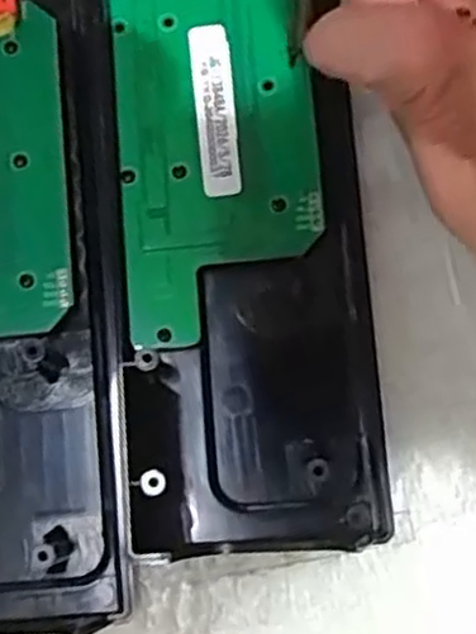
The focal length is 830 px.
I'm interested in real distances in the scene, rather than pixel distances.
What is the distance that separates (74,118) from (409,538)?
0.482 feet

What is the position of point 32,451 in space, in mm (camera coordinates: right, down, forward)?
(-56, 36, 224)

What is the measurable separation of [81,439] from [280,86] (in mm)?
111

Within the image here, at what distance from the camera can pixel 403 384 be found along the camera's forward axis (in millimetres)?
230

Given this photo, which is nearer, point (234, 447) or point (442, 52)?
point (442, 52)

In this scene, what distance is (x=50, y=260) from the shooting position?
22.4cm

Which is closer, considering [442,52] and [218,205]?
[442,52]

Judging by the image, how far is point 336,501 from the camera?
0.219 meters

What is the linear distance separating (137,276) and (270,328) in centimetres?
3.9

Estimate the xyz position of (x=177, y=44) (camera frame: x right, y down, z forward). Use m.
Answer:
(-0.017, -0.076, 0.235)

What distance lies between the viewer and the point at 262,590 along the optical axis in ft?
0.718

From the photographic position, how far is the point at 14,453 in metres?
0.223

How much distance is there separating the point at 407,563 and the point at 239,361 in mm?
69

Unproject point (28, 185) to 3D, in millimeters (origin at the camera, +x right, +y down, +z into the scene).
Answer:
(-58, -36, 228)

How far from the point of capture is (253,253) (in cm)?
22.5

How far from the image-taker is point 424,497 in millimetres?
222

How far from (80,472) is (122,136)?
93mm

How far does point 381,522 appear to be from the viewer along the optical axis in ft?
0.710

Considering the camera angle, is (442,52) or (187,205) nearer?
(442,52)

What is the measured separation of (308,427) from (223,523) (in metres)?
0.034

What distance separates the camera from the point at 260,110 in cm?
23.1
